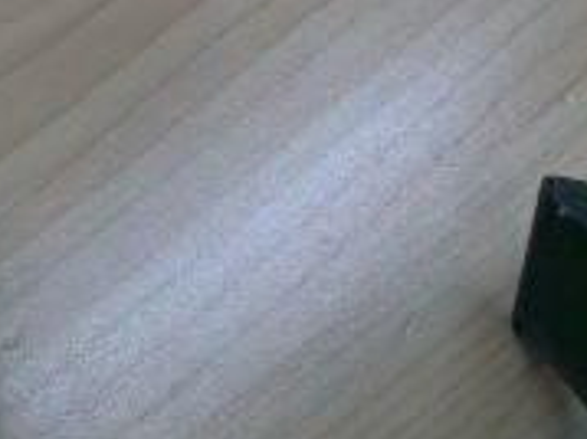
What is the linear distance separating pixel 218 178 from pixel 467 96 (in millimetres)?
45

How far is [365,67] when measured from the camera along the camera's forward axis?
0.125 meters

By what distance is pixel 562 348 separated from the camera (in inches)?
3.57

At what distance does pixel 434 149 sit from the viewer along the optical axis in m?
0.120

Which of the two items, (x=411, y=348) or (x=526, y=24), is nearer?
(x=411, y=348)

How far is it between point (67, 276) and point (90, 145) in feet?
0.074

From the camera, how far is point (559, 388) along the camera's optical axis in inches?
4.19

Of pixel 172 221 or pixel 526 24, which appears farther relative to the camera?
pixel 526 24

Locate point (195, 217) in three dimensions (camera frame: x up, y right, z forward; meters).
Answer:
(0.000, -0.015, 0.108)

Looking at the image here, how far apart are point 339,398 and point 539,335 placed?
0.029 meters

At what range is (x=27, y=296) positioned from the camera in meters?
0.099

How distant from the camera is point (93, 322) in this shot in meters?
0.099

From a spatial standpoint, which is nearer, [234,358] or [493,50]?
[234,358]

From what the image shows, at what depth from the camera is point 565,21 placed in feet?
0.448

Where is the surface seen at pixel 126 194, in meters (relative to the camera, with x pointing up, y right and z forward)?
(0.004, -0.026, 0.108)

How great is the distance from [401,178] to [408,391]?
3.4 centimetres

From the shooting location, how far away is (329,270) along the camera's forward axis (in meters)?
0.108

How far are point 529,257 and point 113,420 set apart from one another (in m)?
0.058

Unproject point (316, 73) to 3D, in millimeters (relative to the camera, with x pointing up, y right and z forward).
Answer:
(25, 3, 123)

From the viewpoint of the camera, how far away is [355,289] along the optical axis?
0.353 feet
